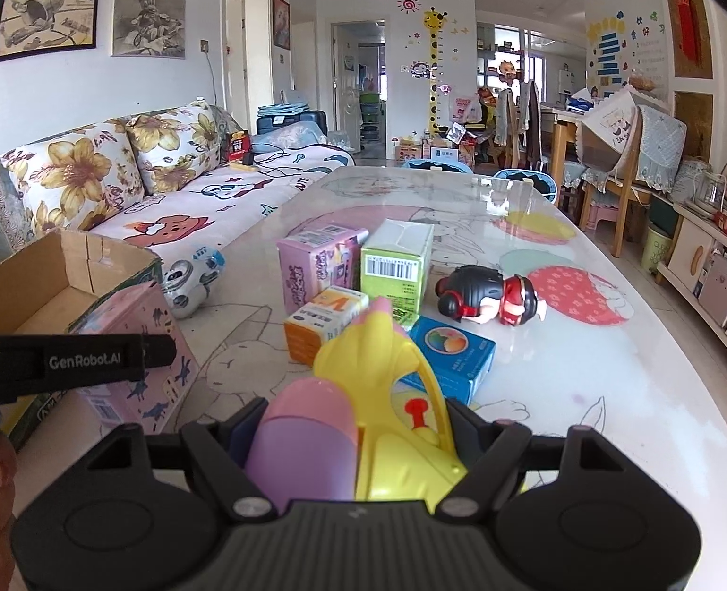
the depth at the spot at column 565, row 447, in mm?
71 millimetres
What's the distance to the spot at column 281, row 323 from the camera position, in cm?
28.6 centimetres
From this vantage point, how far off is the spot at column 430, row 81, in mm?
3311 millimetres
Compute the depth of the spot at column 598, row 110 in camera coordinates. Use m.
1.250 metres
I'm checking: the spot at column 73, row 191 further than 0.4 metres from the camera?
yes
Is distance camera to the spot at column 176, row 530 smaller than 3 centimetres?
no
